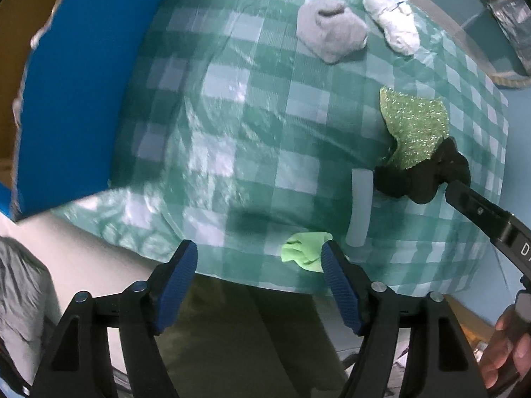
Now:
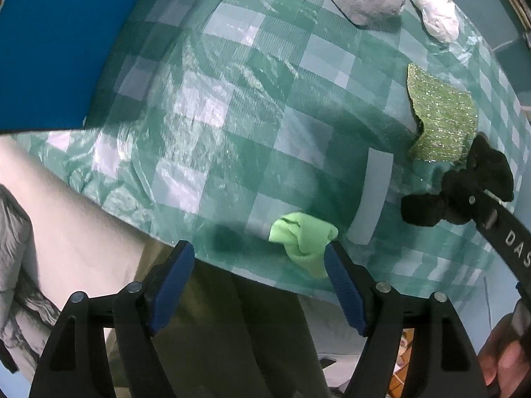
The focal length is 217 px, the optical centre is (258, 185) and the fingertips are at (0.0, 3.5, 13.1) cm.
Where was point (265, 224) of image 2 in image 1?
[279, 245]
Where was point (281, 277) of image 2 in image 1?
[298, 284]
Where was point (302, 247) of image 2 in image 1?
[309, 257]
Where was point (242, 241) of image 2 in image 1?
[263, 262]
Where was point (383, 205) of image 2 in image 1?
[371, 211]
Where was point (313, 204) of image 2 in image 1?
[313, 222]
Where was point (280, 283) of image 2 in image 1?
[298, 288]
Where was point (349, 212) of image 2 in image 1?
[344, 222]
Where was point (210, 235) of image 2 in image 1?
[236, 261]
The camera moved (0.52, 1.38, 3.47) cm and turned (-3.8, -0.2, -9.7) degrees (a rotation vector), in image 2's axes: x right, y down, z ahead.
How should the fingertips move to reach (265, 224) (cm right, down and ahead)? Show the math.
Match in image 1: (279, 245)
Lens distortion: small
Corrected for the turn = (279, 245) rotated by (3.8, 0.2, 9.7) degrees = (270, 233)
Parallax in y = 233 - 224 = 9 px, too small to triangulate
Estimated depth ~ 13.8 cm
Right of the camera = (x - centre x) * depth / focal length = (265 - 258) * 13.8 / 217 = 0.4 cm
Down from the camera = (y - centre y) * depth / focal length = (224 - 185) * 13.8 / 217 = 2.5 cm
Offset = (right, down, depth) - fingertips = (0.4, 2.5, 13.8) - (0.0, 3.5, 13.1) = (0.4, -1.0, 0.7) cm
Between the fingers? maybe
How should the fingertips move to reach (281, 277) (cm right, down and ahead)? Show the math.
Match in image 1: (298, 284)
Lens distortion: small
Corrected for the turn = (298, 284) rotated by (3.8, 0.2, 9.7) degrees = (282, 272)
Parallax in y = 272 - 277 = -5 px, too small to triangulate
Estimated depth ~ 14.9 cm
Right of the camera ~ 1.7 cm
Down from the camera ~ 6.7 cm
Offset = (right, down, depth) - fingertips = (1.7, 6.7, 14.9) - (0.0, 3.5, 13.1) = (1.7, 3.2, 1.8) cm
Between the fingers? no
